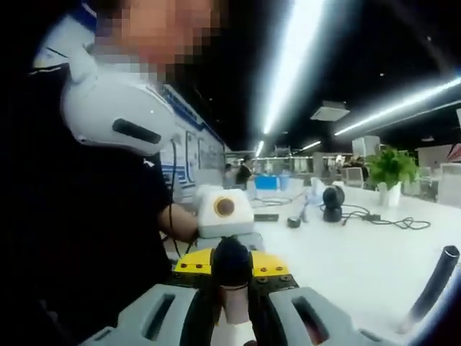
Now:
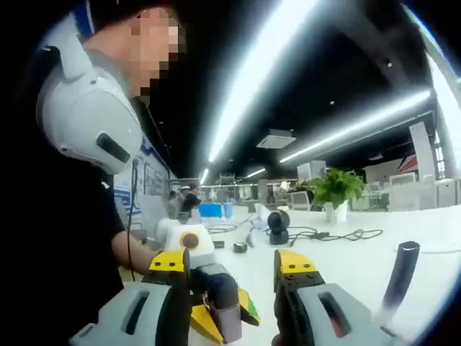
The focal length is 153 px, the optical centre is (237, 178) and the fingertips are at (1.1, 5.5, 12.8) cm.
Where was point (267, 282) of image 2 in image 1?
[315, 262]
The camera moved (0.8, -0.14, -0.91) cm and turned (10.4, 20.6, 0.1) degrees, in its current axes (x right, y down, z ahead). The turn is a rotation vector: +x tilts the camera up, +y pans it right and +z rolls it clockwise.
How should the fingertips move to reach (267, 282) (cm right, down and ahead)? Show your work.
Same point in image 1: (315, 262)
Lens distortion: too large to triangulate
Depth by eye: about 28.0 cm
Right of the camera: about 6.7 cm
Down from the camera: about 23.4 cm
From the fingertips = (right, down, depth) - fingertips = (6.7, 23.4, 28.0) - (1.1, 5.5, 12.8) = (5.6, 17.9, 15.2) cm
Would the fingertips close on that exact spot? no
